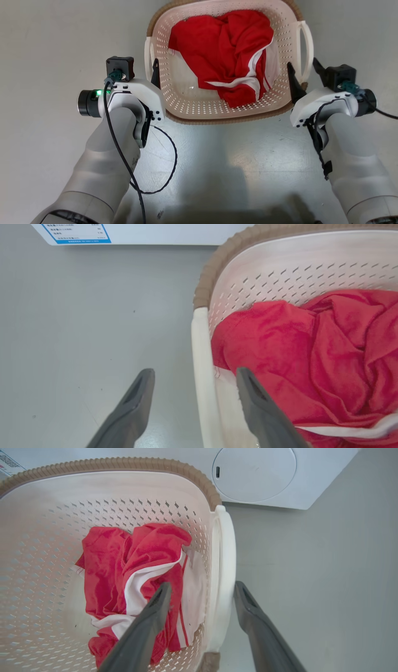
[request] Along the viewing direction, how far away is the point at (157,429)?
1) 838 mm
2) 457 mm
3) 136 mm
4) 249 mm
[reply] 4)
[request] In terms of distance to the camera, which is greater: the point at (21,276) or the point at (335,330)?
1) the point at (335,330)
2) the point at (21,276)
[reply] 2)
[request] How far from the camera would you say the point at (320,381) is?
1) 128 mm
2) 74 mm
3) 43 mm
4) 221 mm
[reply] 4)
[request] How far away does the point at (270,386) sit from the point where this was shot?
1) 227 mm
2) 153 mm
3) 103 mm
[reply] 1)
[request] Depth to the point at (66,246), please.
1) 567 mm
2) 146 mm
3) 288 mm
[reply] 3)
[request] Find the real distance, not the image one, between the point at (335,330) and the point at (66,246).
1) 361 mm
2) 621 mm
3) 122 mm
4) 210 mm
[reply] 1)
[request] How far apart, point to point, are the point at (320,381) and the point at (323,261)?
1) 123 mm
2) 69 mm
3) 39 mm
[reply] 1)
